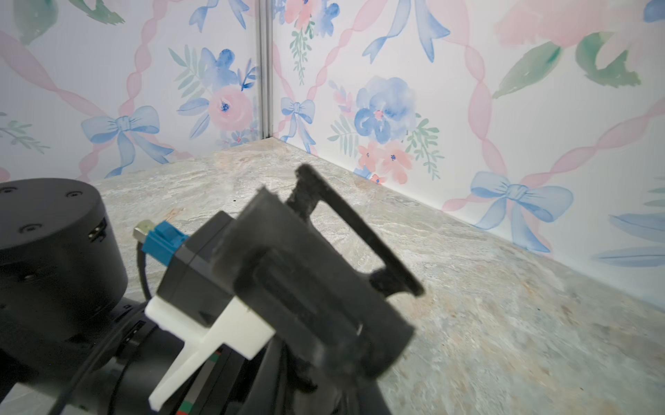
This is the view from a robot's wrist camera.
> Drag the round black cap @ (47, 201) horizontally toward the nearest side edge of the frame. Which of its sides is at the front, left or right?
Left
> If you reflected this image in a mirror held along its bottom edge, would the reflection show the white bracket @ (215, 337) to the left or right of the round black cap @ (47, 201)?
Right
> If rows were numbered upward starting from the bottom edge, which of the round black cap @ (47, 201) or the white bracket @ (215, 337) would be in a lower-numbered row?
The white bracket
